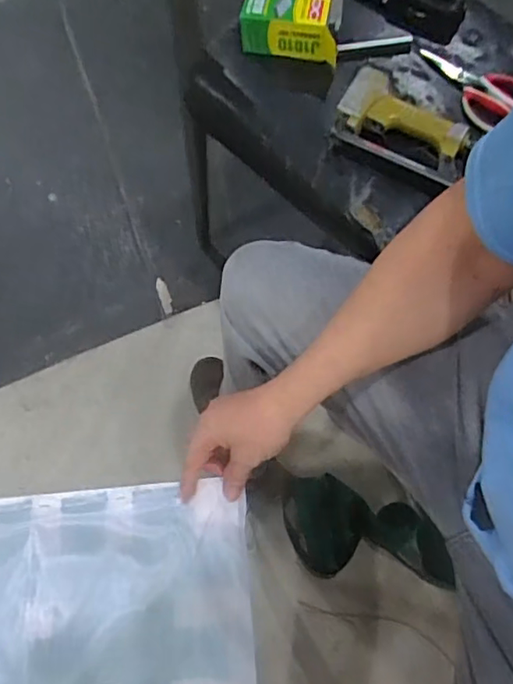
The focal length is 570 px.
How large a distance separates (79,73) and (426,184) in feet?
3.454

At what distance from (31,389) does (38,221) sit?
0.426 m

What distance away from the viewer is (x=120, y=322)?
4.026 ft

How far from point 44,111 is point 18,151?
116mm

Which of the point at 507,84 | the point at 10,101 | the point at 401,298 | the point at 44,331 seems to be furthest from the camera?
the point at 10,101

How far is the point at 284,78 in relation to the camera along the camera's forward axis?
0.848 metres

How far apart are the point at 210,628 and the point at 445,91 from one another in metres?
0.728

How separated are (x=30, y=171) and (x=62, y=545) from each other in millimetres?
1072

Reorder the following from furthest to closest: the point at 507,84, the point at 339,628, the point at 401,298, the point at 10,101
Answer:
1. the point at 10,101
2. the point at 339,628
3. the point at 507,84
4. the point at 401,298

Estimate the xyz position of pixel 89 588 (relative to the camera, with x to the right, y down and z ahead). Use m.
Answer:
(-0.168, 0.251, 0.580)

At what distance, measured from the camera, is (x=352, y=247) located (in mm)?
737

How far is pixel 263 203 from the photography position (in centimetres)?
131.6

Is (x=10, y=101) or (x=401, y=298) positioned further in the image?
(x=10, y=101)

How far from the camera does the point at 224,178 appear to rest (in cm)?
126.0

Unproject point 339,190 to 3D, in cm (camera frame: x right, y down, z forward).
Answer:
(10.7, -18.9, 73.0)

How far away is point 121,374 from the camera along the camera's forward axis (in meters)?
1.138

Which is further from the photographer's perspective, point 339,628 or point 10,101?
point 10,101

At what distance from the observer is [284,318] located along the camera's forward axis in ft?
1.928

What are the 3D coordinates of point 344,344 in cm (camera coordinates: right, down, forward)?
(7.7, 0.3, 48.9)

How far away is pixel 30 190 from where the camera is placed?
141.2 centimetres

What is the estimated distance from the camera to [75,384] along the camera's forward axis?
1.125 metres

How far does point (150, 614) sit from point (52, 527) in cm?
14.1

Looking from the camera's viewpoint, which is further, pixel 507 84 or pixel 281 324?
pixel 507 84
